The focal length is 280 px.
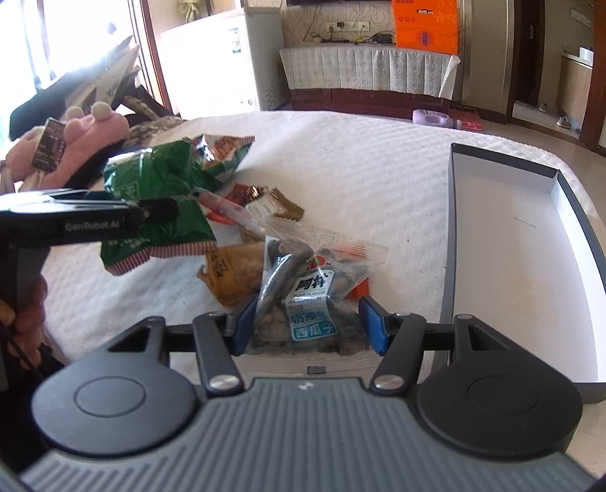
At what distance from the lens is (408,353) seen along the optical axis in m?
0.067

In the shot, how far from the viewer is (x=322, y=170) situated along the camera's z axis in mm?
369

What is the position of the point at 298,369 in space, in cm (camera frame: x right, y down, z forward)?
(-0.7, 9.2, 17.5)

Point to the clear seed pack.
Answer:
(303, 291)

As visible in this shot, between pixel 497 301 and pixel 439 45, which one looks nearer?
pixel 497 301

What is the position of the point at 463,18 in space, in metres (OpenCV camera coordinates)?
(1.107, -1.530, 1.324)

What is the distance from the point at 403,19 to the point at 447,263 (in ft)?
5.757

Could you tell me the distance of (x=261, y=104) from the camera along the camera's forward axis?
74.44 inches

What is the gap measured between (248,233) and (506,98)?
7.540 ft

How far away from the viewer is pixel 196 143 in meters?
0.328

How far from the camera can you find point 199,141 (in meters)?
0.326

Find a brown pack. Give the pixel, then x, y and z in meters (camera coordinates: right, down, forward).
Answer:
(235, 276), at (-0.054, 0.032, 0.201)

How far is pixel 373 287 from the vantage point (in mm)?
220

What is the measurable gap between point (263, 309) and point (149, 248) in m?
0.134

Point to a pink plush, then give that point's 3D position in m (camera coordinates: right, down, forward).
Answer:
[94,128], at (-0.510, -0.249, 0.493)

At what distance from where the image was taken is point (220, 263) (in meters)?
0.204

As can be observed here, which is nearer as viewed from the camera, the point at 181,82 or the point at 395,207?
the point at 395,207

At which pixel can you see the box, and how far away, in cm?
(503, 242), 23.0 cm

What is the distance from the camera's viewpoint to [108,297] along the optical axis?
0.767 ft

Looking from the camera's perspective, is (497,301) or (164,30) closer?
(497,301)

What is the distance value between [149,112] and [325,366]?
5.446 feet
